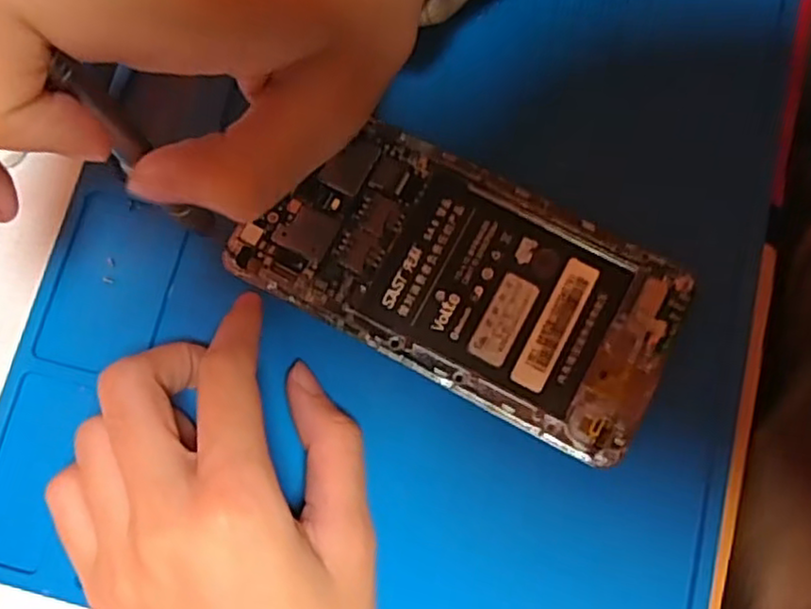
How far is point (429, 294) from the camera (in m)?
0.22
